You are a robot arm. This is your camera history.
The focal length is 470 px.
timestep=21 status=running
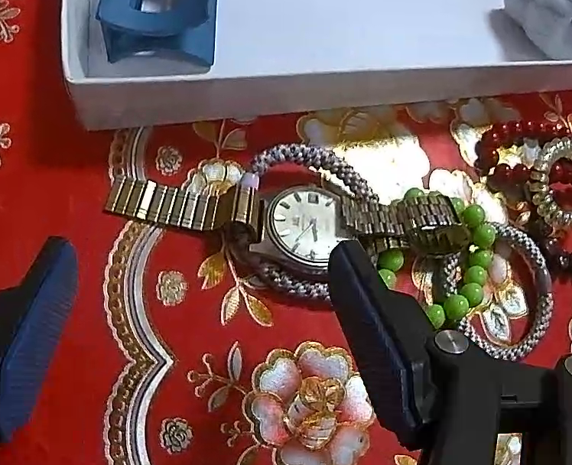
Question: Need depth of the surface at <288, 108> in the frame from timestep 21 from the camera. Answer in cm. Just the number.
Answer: 18.7

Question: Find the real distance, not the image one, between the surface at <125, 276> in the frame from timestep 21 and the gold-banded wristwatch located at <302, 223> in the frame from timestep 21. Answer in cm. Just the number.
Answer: 6.5

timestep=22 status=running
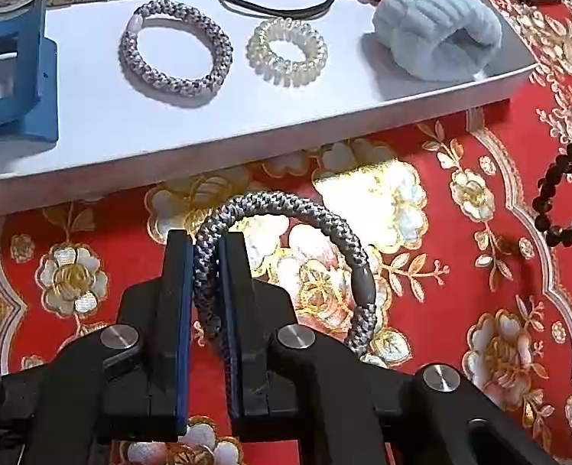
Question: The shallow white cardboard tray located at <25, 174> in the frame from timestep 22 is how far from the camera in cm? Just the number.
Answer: 14.5

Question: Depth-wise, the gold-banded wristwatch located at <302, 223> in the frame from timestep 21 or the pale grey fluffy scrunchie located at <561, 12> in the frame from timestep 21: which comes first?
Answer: gold-banded wristwatch

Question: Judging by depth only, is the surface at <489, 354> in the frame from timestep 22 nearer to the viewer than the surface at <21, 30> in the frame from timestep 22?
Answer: no

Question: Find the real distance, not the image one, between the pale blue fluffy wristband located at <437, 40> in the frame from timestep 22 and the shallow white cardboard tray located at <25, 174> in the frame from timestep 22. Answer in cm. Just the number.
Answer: 20.9

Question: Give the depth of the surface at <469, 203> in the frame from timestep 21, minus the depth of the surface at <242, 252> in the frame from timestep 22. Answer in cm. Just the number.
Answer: 8.4

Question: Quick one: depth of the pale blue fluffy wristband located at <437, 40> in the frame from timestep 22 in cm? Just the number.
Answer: 22.8

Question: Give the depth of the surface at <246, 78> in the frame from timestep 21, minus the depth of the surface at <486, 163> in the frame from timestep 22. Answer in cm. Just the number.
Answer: -9.3

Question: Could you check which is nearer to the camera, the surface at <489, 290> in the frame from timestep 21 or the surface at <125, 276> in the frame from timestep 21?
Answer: surface at <125, 276> in the frame from timestep 21

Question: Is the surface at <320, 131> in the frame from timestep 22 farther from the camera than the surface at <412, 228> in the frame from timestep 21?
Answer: yes

